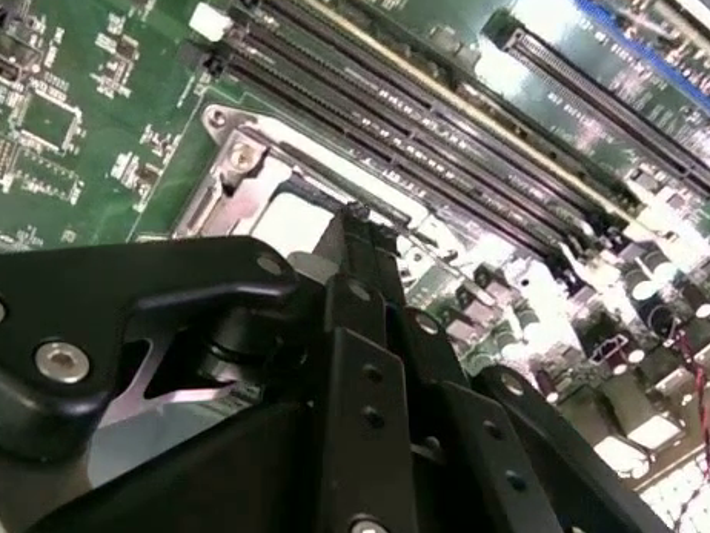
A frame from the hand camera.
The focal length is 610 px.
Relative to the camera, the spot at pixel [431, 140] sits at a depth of 196 mm.
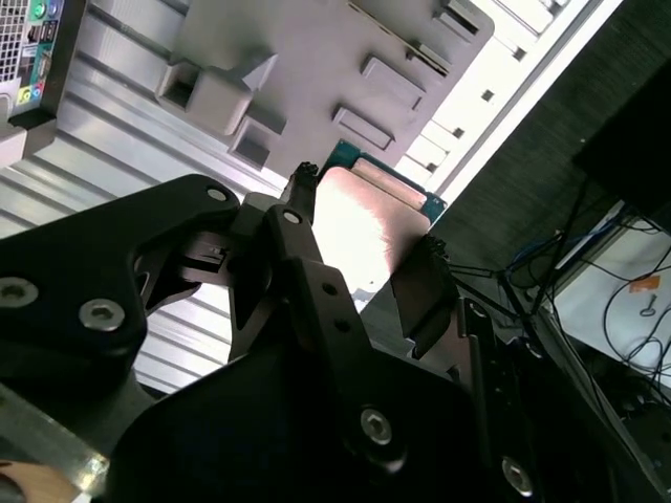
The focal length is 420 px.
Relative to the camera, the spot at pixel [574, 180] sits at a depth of 1265 mm.
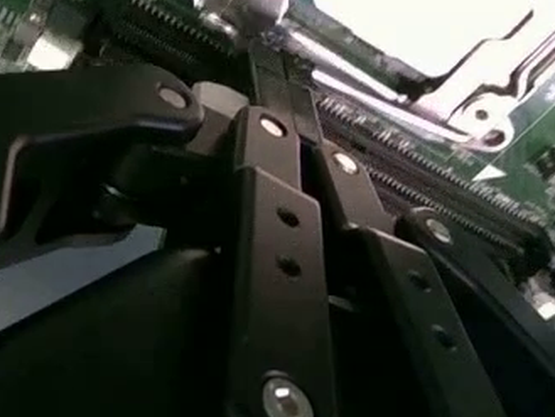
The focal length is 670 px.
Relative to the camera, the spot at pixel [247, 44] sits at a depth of 147 mm.
